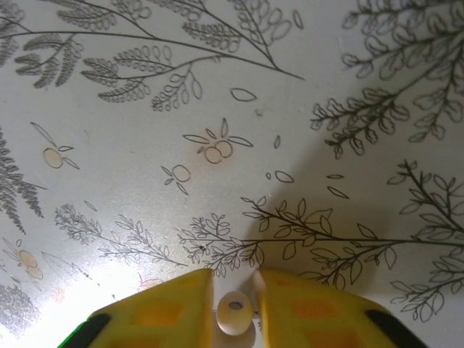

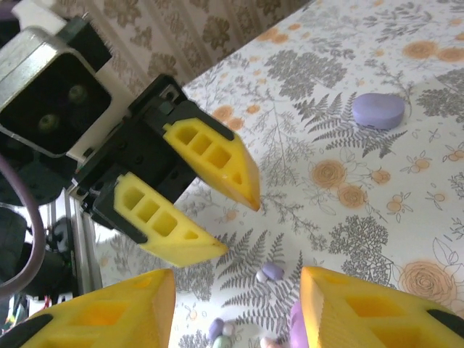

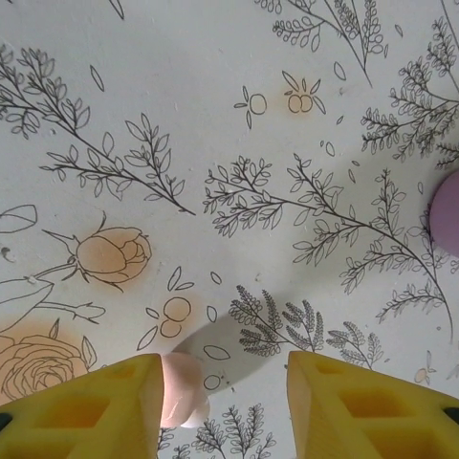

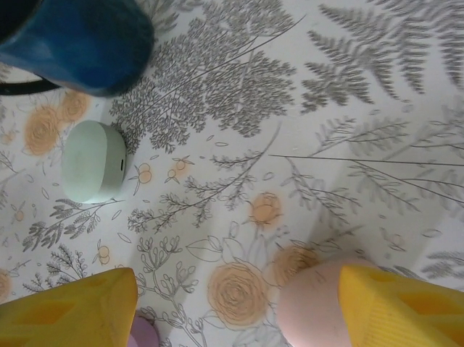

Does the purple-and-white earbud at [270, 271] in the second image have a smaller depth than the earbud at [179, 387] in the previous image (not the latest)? nope
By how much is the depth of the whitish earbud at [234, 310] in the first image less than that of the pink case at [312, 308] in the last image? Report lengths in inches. 1.9
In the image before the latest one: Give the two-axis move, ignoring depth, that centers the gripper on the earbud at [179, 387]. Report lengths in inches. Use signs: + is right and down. (-0.5, 0.6)
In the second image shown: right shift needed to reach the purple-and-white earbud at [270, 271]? yep
